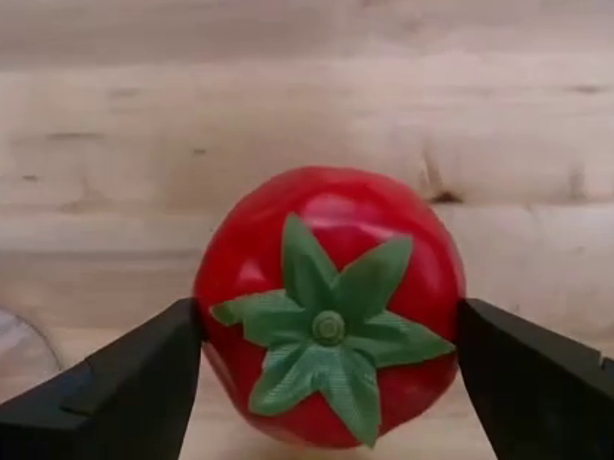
- Side offset from my fingertips to the tomato?
- left: 0.3 centimetres
- Side offset from my fingertips to the green calyx seen at (332, 336)?
- left: 0.2 centimetres
- At what distance from the camera does the tomato appear?
- about 9.5 centimetres
